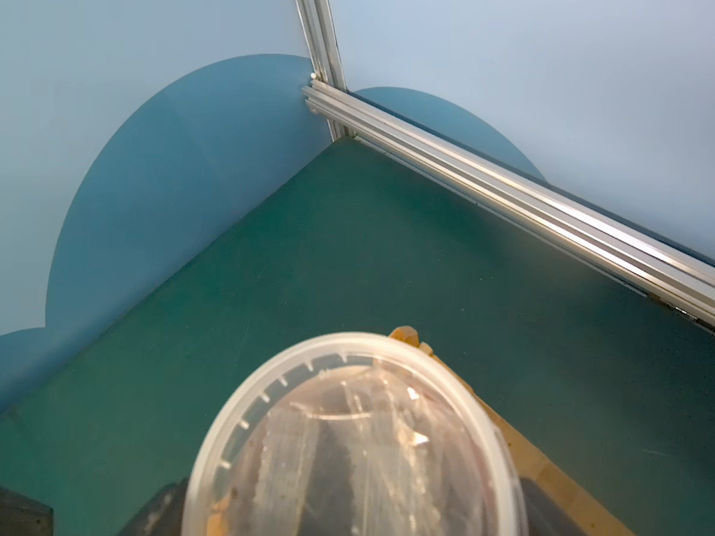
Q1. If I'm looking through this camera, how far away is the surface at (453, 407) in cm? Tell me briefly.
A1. Roughly 9.2cm.

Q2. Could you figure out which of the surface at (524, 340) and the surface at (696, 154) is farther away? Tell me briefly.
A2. The surface at (524, 340) is farther.

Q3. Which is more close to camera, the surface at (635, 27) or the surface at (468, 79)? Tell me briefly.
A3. The surface at (635, 27) sits closer.

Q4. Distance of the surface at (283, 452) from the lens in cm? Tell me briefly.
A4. I'd estimate 9.1cm.

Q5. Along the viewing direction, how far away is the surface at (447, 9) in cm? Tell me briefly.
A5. 44.4cm from the camera.

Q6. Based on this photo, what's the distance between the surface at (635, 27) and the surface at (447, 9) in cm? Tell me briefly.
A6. Roughly 18.8cm in a straight line.

